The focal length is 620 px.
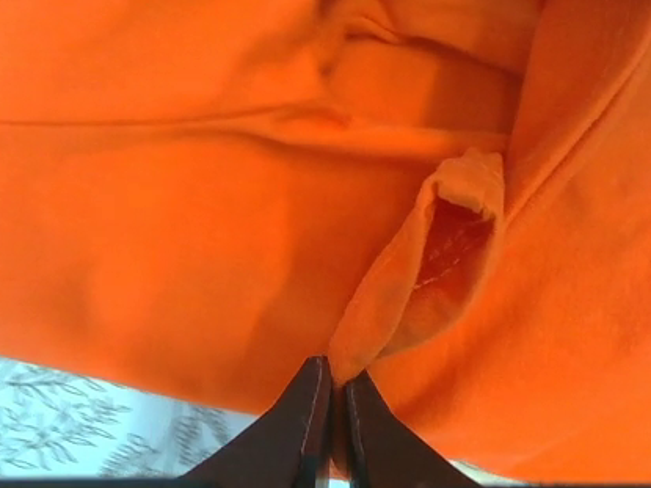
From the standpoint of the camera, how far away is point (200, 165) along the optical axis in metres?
0.165

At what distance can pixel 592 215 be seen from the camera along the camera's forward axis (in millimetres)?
167

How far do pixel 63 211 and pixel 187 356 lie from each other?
0.050 meters

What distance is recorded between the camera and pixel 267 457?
0.085 metres

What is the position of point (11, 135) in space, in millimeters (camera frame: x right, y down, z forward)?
(-79, -27, 160)

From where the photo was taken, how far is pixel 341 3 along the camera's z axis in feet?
0.543

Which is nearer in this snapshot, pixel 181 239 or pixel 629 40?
pixel 629 40

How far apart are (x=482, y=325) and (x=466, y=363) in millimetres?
11

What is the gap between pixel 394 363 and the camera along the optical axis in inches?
6.19

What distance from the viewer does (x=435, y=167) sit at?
0.166 meters

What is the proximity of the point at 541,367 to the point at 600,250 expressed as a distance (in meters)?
0.036

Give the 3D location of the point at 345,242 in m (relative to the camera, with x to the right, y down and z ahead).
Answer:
(0.006, 0.000, 0.167)

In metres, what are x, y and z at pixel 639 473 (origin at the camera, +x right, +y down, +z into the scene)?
(0.092, 0.067, 0.171)

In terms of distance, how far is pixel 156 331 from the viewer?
6.54 inches

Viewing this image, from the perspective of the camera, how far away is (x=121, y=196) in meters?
0.163

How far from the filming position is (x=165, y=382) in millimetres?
169

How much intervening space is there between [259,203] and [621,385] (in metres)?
0.112

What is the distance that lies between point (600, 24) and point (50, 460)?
185 millimetres

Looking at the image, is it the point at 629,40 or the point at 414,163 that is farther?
the point at 414,163

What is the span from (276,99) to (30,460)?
0.407ft

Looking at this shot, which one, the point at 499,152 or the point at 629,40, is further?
the point at 499,152
